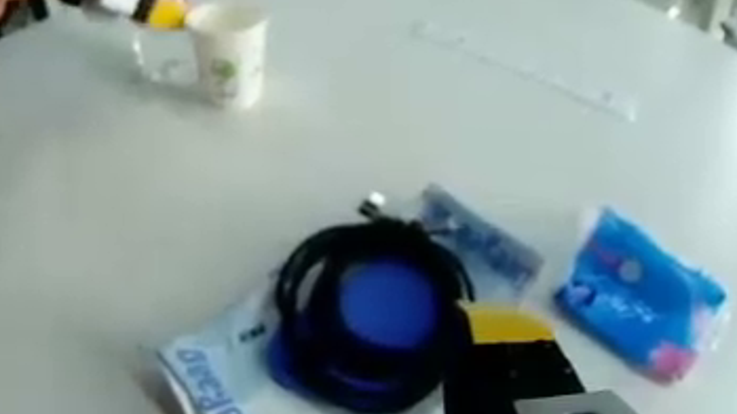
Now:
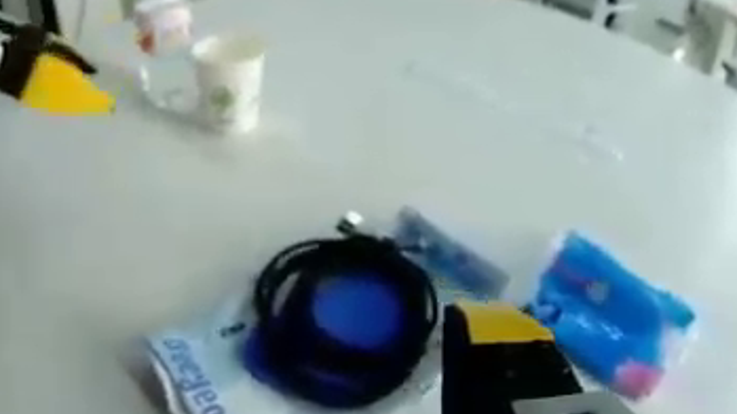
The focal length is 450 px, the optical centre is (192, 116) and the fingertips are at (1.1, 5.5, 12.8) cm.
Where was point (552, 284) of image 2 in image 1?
[586, 264]
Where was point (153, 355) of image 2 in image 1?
[167, 370]
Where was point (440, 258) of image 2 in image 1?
[470, 240]
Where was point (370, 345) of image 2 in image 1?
[403, 343]
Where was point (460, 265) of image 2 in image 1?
[491, 247]
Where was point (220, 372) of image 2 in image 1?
[242, 383]
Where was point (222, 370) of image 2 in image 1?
[244, 380]
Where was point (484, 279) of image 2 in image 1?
[517, 263]
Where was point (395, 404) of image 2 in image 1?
[432, 408]
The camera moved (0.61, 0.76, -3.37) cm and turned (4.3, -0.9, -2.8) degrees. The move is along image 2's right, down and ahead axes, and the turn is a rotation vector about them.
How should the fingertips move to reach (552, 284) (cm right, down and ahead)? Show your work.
In image 1: (586, 264)
Lens distortion: too large to triangulate
Depth ≈ 21.2 cm
Right of the camera ≈ 24.0 cm
Down from the camera ≈ 11.2 cm
Offset = (right, down, depth) - fingertips = (24.0, 11.2, 21.2) - (1.1, 5.5, 12.8) = (22.9, 5.7, 8.4) cm
Would the fingertips close on that exact spot? no
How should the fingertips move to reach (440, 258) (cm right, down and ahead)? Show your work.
In image 1: (470, 240)
Lens distortion: too large to triangulate
Depth ≈ 25.3 cm
Right of the camera ≈ 16.3 cm
Down from the camera ≈ 9.4 cm
Offset = (right, down, depth) - fingertips = (16.3, 9.4, 25.3) - (1.1, 5.5, 12.8) = (15.2, 3.9, 12.5) cm
Would the fingertips close on that exact spot? no
